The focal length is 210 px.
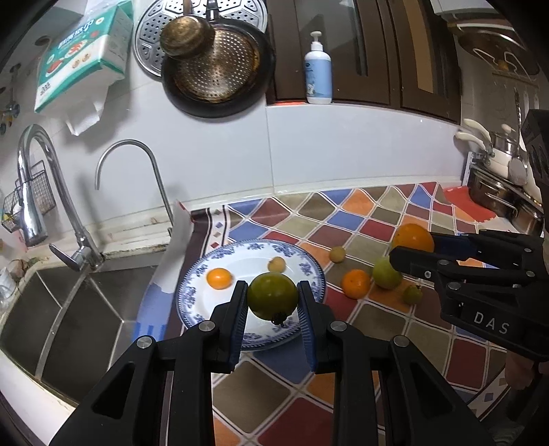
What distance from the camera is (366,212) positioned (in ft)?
1.54

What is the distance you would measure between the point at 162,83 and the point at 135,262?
0.40m

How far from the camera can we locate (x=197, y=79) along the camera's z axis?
11.60 inches

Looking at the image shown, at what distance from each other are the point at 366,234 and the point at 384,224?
66 mm

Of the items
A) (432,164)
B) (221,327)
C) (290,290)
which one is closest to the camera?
(221,327)

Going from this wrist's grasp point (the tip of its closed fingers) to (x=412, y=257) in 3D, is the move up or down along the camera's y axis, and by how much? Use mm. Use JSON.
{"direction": "up", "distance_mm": 18}

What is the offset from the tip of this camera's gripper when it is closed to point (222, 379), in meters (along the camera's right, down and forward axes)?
(-0.055, 0.129, 0.059)

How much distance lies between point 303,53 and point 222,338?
0.57 metres

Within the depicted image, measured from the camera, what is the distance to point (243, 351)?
0.21m

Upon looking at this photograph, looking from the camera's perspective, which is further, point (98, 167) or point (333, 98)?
point (333, 98)

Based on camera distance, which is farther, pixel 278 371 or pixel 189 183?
pixel 189 183

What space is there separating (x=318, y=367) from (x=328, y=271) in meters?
0.27

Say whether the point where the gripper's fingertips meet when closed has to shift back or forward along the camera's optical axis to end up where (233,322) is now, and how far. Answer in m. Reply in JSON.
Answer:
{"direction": "back", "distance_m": 0.051}

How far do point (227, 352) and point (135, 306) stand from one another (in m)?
0.35

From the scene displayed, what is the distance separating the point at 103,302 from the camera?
0.31 m

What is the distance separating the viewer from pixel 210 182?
45.6 cm

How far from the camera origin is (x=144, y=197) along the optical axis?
44.5cm

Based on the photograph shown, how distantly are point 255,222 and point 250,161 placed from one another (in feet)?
0.46

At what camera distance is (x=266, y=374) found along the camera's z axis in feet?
0.64

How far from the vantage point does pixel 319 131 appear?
42.7 centimetres

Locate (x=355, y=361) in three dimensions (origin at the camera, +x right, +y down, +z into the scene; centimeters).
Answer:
(2.7, 4.1, 5.5)

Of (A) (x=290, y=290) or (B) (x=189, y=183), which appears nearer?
(A) (x=290, y=290)

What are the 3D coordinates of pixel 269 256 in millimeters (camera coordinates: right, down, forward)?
(-5, 40, 358)

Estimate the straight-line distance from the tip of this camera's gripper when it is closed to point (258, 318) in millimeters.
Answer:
150

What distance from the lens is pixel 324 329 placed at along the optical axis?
0.247ft

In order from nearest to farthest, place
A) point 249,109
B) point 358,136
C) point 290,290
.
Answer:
point 290,290, point 249,109, point 358,136

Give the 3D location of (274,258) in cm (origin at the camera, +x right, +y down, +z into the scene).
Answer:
(0.3, 3.9, 32.3)
